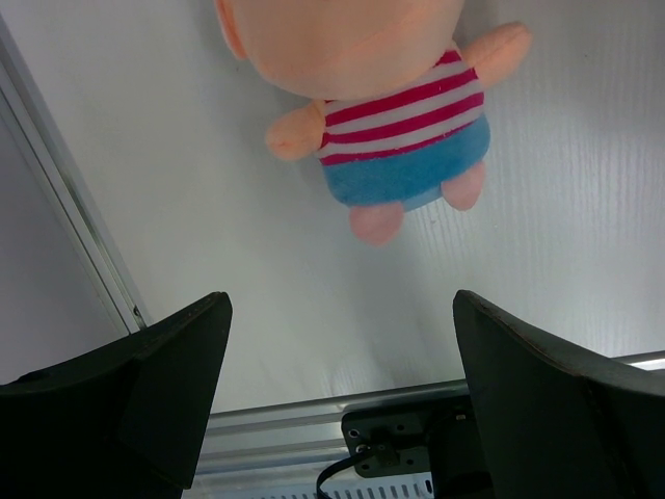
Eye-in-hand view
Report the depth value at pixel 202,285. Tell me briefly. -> Depth: 12 inches.
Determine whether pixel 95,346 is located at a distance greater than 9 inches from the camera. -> Yep.
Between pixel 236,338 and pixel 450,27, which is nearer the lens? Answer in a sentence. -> I'd say pixel 450,27.
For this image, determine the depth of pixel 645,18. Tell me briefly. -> Estimated at 9 inches.
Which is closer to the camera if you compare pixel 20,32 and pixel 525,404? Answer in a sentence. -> It's pixel 525,404.
